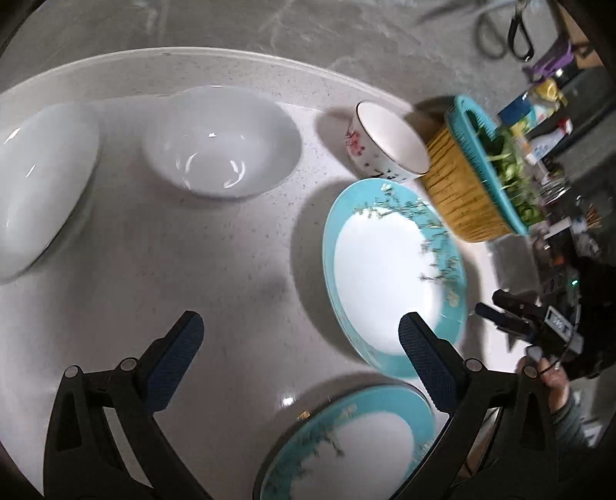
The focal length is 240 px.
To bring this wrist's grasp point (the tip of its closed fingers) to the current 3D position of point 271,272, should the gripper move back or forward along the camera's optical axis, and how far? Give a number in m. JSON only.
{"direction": "forward", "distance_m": 0.093}

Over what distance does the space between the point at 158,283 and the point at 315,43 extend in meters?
0.363

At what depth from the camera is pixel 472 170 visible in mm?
288

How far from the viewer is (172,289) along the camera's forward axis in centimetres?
18.0

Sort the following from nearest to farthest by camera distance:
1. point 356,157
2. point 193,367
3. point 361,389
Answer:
point 193,367 < point 361,389 < point 356,157

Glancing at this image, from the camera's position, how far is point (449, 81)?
0.304 m

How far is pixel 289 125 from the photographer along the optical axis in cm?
23.5

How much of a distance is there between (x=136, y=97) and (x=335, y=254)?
0.356m

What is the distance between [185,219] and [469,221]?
0.443m

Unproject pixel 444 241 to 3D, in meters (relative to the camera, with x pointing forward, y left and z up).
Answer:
(0.317, -0.217, 0.009)

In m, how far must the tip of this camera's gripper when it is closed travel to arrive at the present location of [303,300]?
0.099

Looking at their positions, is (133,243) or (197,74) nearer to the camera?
(133,243)

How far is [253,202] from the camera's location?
0.243m

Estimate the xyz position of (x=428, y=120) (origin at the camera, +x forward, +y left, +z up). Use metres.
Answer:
(0.393, -0.263, 0.264)

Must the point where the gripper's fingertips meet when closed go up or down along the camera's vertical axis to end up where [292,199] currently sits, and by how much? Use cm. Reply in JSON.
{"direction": "up", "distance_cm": 9.0}

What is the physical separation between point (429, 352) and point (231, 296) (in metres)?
0.168

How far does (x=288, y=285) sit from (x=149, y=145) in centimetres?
17.7

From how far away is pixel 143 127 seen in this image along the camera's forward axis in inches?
8.49

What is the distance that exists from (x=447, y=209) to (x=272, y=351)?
37.6cm

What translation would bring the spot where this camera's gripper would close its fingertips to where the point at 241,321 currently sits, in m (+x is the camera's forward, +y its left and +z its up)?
(0.066, 0.053, -0.030)

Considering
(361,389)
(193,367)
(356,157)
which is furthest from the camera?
(356,157)

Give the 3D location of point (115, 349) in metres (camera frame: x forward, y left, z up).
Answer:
(0.138, 0.155, -0.085)

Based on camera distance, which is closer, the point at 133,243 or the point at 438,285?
the point at 133,243

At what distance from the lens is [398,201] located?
12.41 inches

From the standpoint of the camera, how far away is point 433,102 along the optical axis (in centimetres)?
35.8

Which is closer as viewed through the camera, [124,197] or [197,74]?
[124,197]

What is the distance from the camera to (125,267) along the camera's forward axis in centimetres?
16.6
